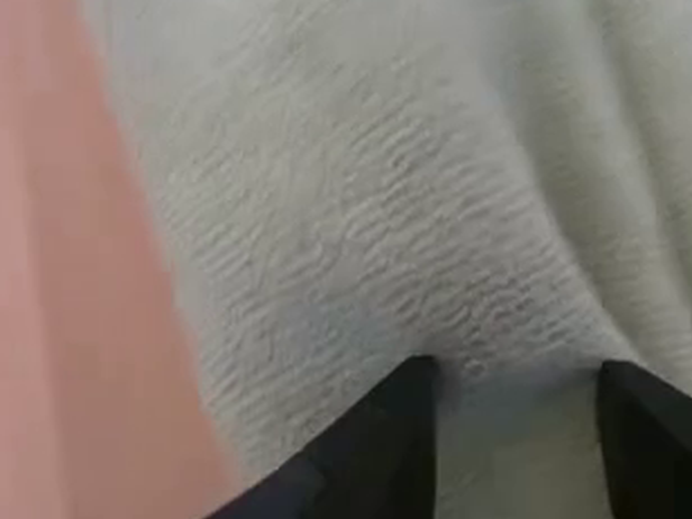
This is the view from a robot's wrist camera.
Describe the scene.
A pale, grayish cloth with a slight green tint fills most of the view, with soft folds on the right. A smooth pinkish surface shows along the left side. Two dark gripper fingers reach in from the bottom edge.

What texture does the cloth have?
Fine, wavy ridges

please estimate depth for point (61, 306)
6.0 inches

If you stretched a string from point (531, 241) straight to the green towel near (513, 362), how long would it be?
0.7 inches

